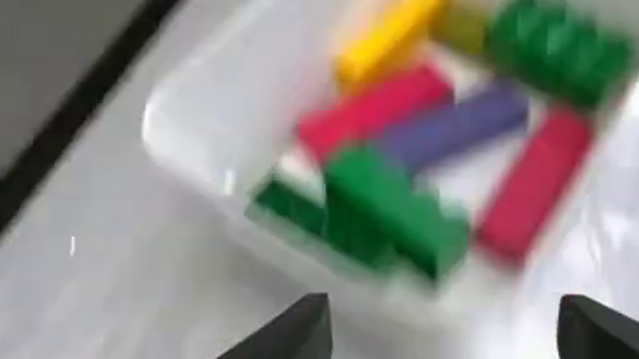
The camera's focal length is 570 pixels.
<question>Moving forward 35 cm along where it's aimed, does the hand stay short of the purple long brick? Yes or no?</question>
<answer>No.</answer>
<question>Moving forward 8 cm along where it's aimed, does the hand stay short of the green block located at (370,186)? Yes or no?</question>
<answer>Yes.</answer>
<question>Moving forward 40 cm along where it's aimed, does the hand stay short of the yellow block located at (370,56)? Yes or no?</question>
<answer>No.</answer>
